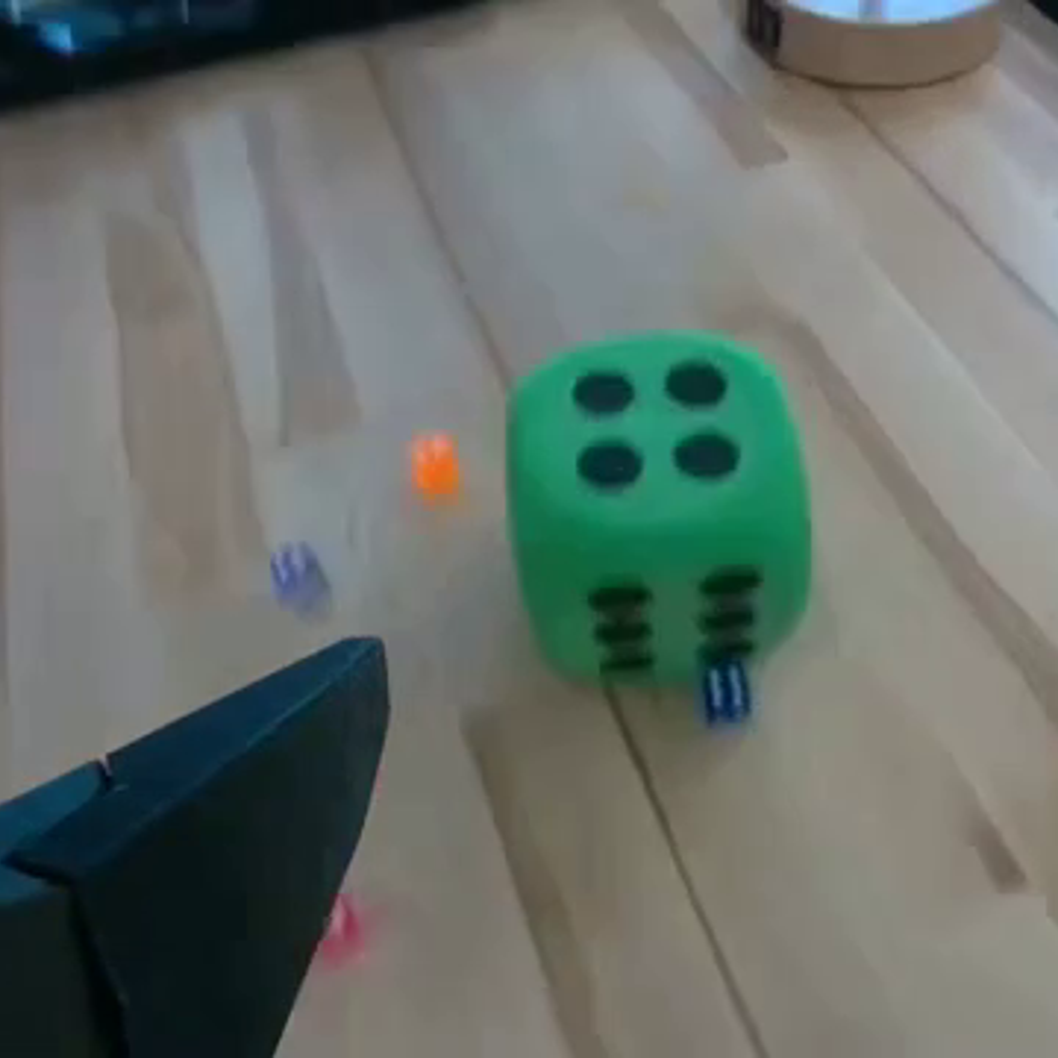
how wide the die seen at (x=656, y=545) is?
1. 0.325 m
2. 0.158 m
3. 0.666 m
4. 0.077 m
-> 4
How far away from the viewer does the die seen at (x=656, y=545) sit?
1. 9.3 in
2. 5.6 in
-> 1
